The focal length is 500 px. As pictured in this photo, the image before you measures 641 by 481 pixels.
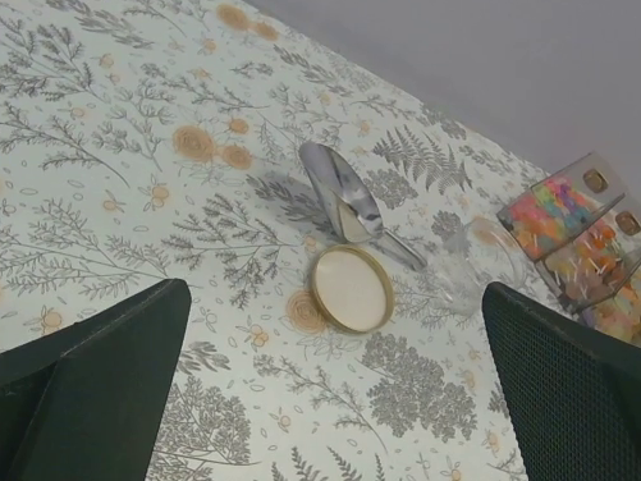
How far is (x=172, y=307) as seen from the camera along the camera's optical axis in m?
0.140

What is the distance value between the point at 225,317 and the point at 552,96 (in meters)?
0.562

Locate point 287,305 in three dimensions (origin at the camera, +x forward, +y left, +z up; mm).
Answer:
(423, 27, -54)

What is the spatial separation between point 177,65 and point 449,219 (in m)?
0.341

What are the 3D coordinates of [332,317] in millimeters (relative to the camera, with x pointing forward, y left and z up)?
(431, -10, -66)

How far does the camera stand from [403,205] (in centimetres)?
55.8

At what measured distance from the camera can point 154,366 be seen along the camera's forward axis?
127 mm

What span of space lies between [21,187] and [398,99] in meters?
0.456

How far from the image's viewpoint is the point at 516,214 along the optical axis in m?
0.651

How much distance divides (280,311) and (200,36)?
0.309 metres

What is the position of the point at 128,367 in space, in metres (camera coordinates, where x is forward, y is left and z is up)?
(0.111, 0.042, -0.028)

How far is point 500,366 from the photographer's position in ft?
0.440

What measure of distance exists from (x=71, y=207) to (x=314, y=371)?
22.3 centimetres

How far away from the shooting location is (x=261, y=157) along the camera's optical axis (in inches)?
19.23

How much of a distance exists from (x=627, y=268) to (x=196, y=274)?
23.72 inches

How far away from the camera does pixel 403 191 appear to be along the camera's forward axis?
571mm

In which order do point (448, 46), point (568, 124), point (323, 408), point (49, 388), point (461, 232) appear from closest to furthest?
1. point (49, 388)
2. point (323, 408)
3. point (461, 232)
4. point (448, 46)
5. point (568, 124)

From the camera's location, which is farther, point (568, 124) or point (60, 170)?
point (568, 124)

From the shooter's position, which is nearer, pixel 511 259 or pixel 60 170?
pixel 60 170

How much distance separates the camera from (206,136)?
468mm

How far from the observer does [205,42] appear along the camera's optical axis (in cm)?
52.6

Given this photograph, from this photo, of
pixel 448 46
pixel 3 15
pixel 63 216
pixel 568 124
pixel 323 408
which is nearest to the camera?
pixel 63 216

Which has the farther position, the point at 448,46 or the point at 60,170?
the point at 448,46
